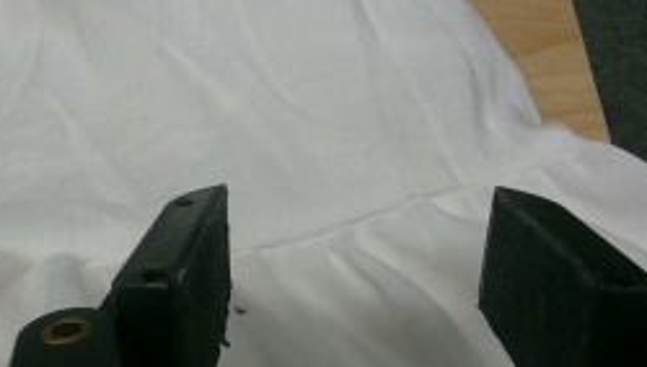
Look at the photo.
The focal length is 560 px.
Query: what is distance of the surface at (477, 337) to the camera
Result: Around 15.5 centimeters.
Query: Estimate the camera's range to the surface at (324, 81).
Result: Around 20.6 centimeters.
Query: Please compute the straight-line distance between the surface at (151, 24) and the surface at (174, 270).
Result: Around 19.8 centimeters.
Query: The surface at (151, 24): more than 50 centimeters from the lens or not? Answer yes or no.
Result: No.
